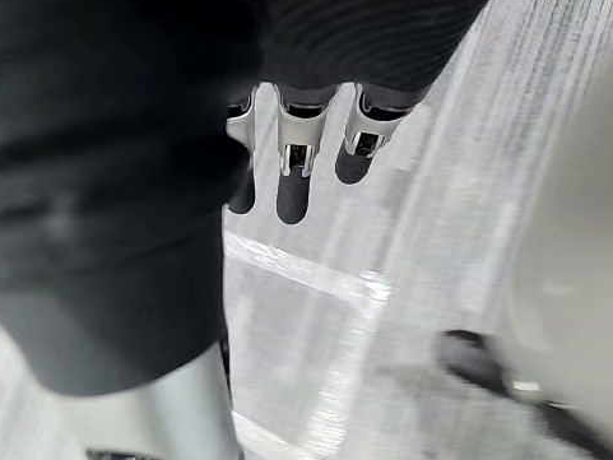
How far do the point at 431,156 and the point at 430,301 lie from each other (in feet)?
0.651

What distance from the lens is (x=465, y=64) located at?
1.853 feet

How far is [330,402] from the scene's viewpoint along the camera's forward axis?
0.529m

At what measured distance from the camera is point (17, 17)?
0.096 feet

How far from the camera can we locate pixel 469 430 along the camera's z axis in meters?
0.480

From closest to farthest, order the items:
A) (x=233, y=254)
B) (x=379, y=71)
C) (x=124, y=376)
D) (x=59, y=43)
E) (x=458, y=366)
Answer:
(x=59, y=43)
(x=124, y=376)
(x=379, y=71)
(x=458, y=366)
(x=233, y=254)

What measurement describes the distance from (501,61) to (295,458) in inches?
24.06

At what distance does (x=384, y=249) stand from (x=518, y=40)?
334 millimetres

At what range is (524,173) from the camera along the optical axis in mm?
515

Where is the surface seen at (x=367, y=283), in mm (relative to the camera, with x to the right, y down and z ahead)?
(84, 75, 544)

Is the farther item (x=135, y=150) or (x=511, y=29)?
(x=511, y=29)

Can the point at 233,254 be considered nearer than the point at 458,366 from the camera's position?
No

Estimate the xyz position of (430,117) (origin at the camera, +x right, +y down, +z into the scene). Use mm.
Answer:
(172, -158, 564)

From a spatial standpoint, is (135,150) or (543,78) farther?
(543,78)

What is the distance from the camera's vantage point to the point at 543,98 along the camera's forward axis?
0.527m

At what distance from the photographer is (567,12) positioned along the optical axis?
21.28 inches

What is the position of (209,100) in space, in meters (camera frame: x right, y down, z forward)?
(-0.013, -0.017, 0.050)

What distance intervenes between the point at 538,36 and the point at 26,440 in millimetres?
1098

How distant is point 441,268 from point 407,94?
44.6 cm

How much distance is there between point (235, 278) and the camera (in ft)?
1.995

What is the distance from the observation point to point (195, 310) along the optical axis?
0.197 ft

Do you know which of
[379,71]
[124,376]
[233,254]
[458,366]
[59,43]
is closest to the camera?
[59,43]

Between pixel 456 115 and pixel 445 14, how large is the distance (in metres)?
0.531
